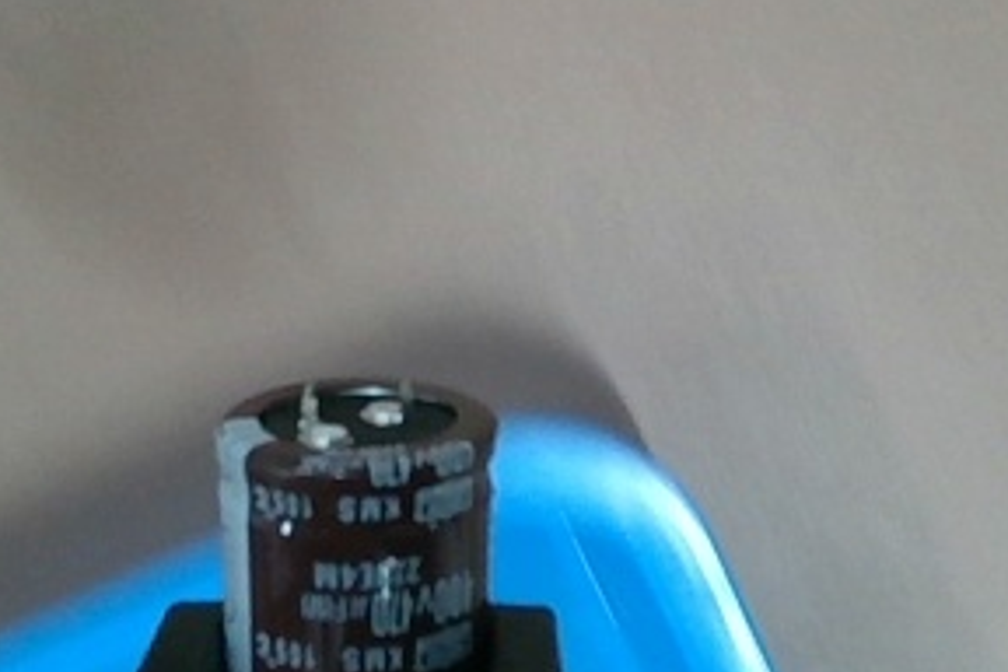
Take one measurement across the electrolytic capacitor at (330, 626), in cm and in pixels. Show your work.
Real size ≈ 2.7 cm
Opposite edges: (229, 626), (484, 626)
Apparent size = 484 − 229 = 255 px
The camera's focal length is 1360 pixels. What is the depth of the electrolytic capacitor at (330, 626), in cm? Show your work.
Depth = focal length × real size / apparent size = 1360 × 2.7 / 255 = 14.4 cm
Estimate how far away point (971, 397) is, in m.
0.265
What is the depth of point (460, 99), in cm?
24.8
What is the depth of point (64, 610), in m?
0.266
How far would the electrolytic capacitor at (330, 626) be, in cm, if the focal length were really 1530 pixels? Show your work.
Depth = focal length × real size / apparent size = 1530 × 2.7 / 255 = 16.2 cm
